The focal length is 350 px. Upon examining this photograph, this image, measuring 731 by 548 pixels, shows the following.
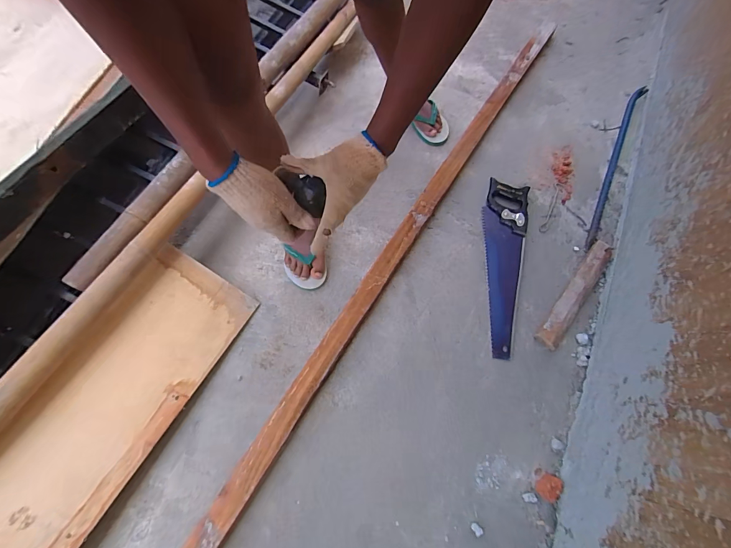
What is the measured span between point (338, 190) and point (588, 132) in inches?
45.68

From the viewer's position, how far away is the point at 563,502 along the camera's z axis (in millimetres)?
692

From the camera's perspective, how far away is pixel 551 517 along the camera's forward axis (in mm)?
728

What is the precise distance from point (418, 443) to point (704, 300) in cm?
60.5

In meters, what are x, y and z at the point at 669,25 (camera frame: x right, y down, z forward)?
(1.174, -0.958, 1.285)

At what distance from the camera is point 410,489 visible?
739 millimetres

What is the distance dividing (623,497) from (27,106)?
143.9 centimetres

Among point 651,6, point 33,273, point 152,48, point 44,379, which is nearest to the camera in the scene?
point 152,48

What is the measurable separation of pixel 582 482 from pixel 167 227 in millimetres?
1025

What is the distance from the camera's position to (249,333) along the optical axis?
881 millimetres

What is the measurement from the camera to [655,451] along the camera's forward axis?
0.526m

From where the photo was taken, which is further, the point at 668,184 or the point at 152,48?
the point at 668,184

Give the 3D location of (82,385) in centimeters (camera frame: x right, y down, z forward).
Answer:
(-56.0, 22.0, 70.9)

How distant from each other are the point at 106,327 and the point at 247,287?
302 millimetres

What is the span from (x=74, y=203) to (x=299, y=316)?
608 millimetres

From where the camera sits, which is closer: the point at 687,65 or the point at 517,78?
the point at 687,65

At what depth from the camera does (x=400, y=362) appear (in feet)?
2.828

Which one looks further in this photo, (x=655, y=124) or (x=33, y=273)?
(x=655, y=124)

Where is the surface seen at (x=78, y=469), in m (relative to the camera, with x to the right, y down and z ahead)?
(-0.542, 0.370, 0.681)

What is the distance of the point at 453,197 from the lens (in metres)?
1.073

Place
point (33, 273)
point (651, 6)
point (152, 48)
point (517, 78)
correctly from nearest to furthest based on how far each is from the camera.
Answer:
point (152, 48)
point (33, 273)
point (517, 78)
point (651, 6)

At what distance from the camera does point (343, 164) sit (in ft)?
1.595

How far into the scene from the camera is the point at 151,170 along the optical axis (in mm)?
978
